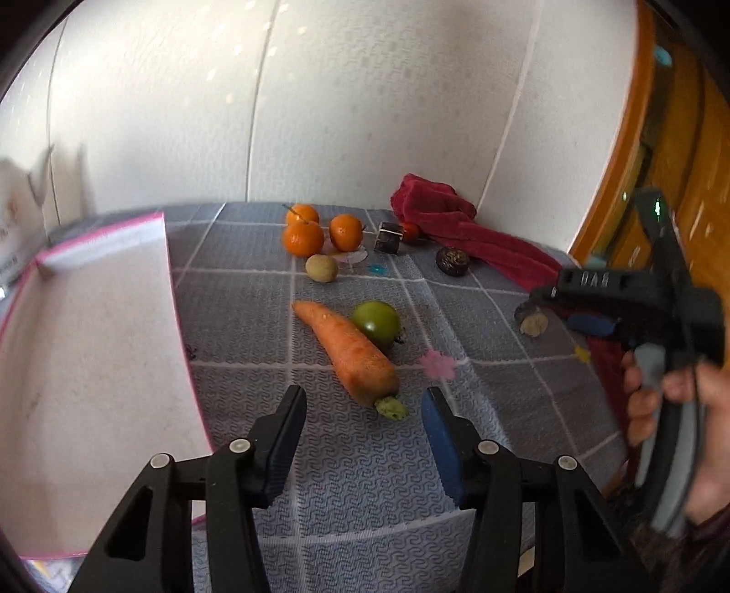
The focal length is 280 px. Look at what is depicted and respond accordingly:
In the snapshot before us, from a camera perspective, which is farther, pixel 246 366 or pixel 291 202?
pixel 291 202

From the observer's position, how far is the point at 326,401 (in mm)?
161

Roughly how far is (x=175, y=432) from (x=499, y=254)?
37.6 cm

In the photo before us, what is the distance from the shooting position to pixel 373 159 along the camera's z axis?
37.1 cm

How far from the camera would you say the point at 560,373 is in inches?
8.80

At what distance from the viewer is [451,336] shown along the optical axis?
8.99 inches

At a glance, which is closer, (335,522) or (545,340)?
(335,522)

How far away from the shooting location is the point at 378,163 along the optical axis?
0.38m

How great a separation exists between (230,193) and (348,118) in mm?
203

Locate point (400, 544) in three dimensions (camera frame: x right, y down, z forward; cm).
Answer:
(1.8, 11.1, 10.4)

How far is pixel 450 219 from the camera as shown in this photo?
0.33 m

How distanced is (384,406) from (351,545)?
0.08 metres

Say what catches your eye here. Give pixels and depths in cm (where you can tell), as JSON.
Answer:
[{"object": "oranges", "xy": [304, 237], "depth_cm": 25.7}, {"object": "carrot", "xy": [349, 349], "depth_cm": 16.2}, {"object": "pink tray", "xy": [106, 342]}]

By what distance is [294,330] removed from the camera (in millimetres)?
198

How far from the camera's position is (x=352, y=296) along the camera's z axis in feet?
0.79

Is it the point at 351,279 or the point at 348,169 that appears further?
the point at 348,169

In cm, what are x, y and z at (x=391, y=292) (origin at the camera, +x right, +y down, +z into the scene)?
(2.7, -2.4, 25.8)

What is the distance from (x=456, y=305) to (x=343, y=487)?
0.653ft
